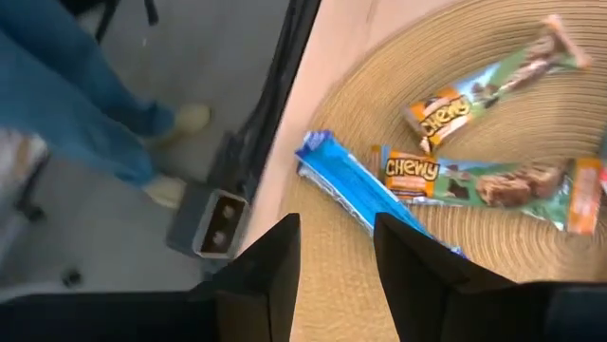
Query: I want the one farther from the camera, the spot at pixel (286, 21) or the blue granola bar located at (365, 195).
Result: the spot at pixel (286, 21)
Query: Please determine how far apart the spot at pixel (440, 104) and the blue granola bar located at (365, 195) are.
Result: 79 mm
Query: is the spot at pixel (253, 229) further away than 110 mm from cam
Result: yes
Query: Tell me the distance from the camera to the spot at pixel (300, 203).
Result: 237 mm
